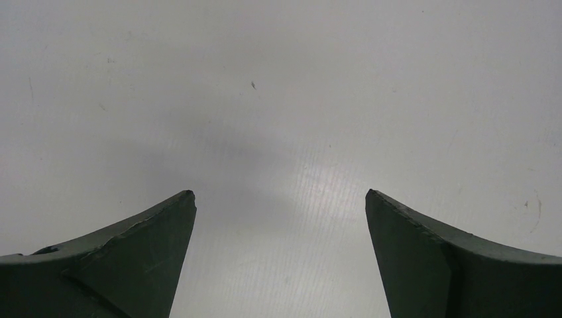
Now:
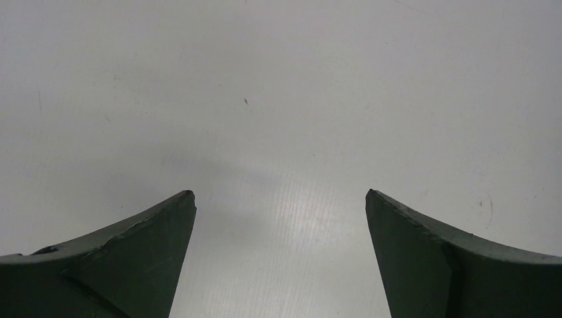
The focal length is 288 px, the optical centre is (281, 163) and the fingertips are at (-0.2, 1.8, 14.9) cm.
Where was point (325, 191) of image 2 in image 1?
[342, 187]
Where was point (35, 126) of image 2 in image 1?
[28, 116]
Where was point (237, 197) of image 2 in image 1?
[245, 191]
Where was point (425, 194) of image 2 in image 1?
[460, 191]
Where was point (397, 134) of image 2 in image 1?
[430, 121]
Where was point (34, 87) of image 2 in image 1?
[24, 72]
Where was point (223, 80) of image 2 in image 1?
[228, 61]
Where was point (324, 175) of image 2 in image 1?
[341, 169]
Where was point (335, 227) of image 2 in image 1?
[351, 228]
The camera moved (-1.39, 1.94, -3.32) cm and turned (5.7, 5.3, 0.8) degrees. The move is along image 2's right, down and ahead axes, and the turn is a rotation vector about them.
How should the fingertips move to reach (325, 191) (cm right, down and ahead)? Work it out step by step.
Same point in image 1: (342, 187)
Lens distortion: small
Without the rotation = (342, 187) rotated by (-5.7, -5.3, -0.8) degrees = (316, 215)
Disparity in y = 215 - 191 = 24 px
Pixels from centre = 215 - 163 = 52 px
Depth = (focal length * move down - pixels from centre * move ahead) / disparity = (288 * 1.94 - 52 * (-3.32)) / 24 = (558.72 - (-172.64)) / 24 = 731.36 / 24 = 30.5 cm
Right of the camera = (x - centre x) * depth / focal length = (325 - 281) * 30.5 / 288 = 4.7 cm
Down from the camera = (y - centre y) * depth / focal length = (191 - 163) * 30.5 / 288 = 3.0 cm
Offset = (right, down, depth) - fingertips = (4.7, 3.0, 30.5) - (-0.2, 1.8, 14.9) = (4.9, 1.2, 15.6) cm
Between the fingers? no
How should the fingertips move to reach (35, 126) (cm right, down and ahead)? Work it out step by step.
Same point in image 1: (28, 116)
Lens distortion: small
Without the rotation = (28, 116) rotated by (-5.7, -5.3, -0.8) degrees = (-21, 146)
Disparity in x = -21 - 35 = -56 px
Pixels from centre = -21 - 281 = -302 px
Depth = (focal length * move right - pixels from centre * move ahead) / disparity = (288 * (-1.39) - (-302) * (-3.32)) / (-56) = (-400.32 - 1002.64) / (-56) = -1402.96 / (-56) = 25.1 cm
Right of the camera = (x - centre x) * depth / focal length = (35 - 281) * 25.1 / 288 = -21.4 cm
Down from the camera = (y - centre y) * depth / focal length = (126 - 163) * 25.1 / 288 = -3.2 cm
Offset = (right, down, depth) - fingertips = (-21.4, -3.2, 25.1) - (-0.2, 1.8, 14.9) = (-21.2, -5.0, 10.2) cm
Between the fingers? no
